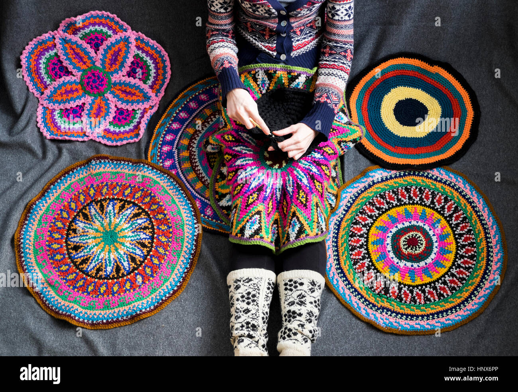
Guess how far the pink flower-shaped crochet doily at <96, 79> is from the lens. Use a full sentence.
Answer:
From the viewpoint of this photo, the pink flower-shaped crochet doily at <96, 79> is 2.16 m away.
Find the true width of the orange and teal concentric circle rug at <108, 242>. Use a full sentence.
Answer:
The width of the orange and teal concentric circle rug at <108, 242> is 0.57 m.
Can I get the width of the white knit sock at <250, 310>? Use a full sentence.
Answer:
Side to side, the width of the white knit sock at <250, 310> is about 0.11 m.
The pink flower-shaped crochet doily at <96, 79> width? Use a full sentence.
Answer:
The physical width of the pink flower-shaped crochet doily at <96, 79> comes out to 0.48 m.
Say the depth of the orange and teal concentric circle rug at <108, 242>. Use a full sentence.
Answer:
Looking through the camera, the orange and teal concentric circle rug at <108, 242> is about 1.98 m away.
